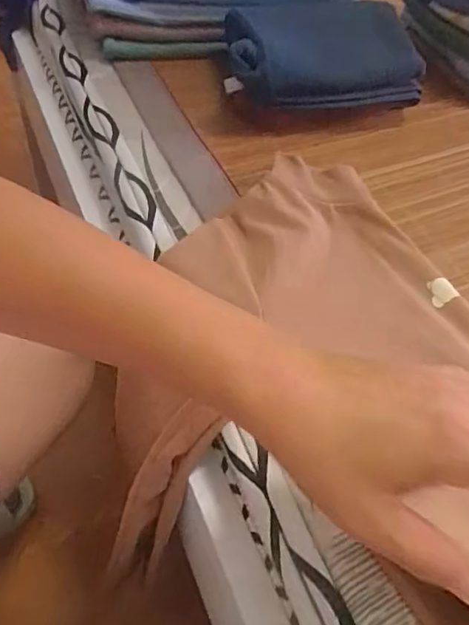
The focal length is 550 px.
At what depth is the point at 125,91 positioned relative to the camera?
59.9 cm

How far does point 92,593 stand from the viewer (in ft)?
2.31

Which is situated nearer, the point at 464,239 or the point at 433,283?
the point at 433,283

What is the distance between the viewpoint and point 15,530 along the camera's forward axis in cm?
73.7

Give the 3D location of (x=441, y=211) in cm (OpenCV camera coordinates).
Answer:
(20.4, -10.2, 54.0)

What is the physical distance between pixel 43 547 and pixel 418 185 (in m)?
0.62

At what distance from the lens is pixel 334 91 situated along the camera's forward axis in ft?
1.85

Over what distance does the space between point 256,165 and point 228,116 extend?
0.09 m

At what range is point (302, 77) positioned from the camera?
0.55 meters

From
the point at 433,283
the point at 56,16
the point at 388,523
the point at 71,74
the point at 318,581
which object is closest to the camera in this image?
the point at 388,523

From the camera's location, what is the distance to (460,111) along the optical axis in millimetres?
638

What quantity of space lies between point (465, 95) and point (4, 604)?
2.660 feet

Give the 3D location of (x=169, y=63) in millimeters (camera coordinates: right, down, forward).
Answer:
(-79, -304, 636)

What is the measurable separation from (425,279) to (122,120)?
35.2 cm

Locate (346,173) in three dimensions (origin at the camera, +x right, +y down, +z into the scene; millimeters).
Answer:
(104, -131, 500)

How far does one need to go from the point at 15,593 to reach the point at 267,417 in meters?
0.60

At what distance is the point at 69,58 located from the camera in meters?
0.62

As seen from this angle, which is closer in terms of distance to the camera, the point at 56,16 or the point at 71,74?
the point at 71,74

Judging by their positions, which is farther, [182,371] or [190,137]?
[190,137]

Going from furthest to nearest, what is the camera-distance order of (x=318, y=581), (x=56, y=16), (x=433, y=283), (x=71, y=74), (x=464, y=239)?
1. (x=56, y=16)
2. (x=71, y=74)
3. (x=464, y=239)
4. (x=433, y=283)
5. (x=318, y=581)

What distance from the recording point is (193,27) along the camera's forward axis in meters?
0.62

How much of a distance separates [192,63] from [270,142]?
0.17 meters

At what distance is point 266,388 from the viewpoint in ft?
0.79
